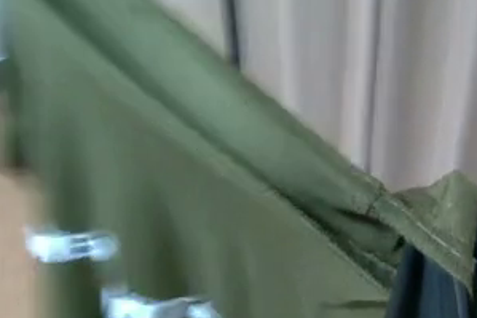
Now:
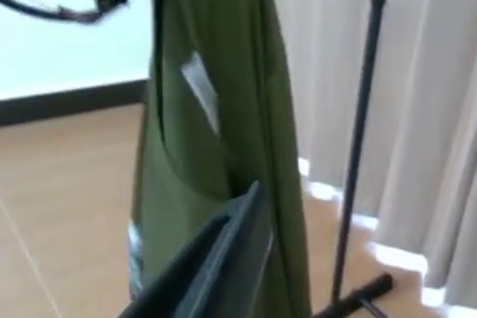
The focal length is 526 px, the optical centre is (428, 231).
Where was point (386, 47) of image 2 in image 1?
[252, 0]
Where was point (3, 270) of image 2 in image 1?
out of view
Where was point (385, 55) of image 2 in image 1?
[252, 9]
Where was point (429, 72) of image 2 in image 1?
[303, 23]
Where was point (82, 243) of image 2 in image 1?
out of view
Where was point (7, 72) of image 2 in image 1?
out of view
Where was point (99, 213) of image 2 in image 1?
out of view
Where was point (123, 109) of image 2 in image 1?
out of view
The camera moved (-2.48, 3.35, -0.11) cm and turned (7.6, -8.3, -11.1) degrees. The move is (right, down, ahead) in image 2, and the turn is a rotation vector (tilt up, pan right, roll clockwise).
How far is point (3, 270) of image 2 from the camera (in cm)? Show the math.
In image 1: out of view, so can't triangulate
Depth: about 116.1 cm
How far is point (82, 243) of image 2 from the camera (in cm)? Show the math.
In image 1: out of view, so can't triangulate
Depth: about 125.7 cm
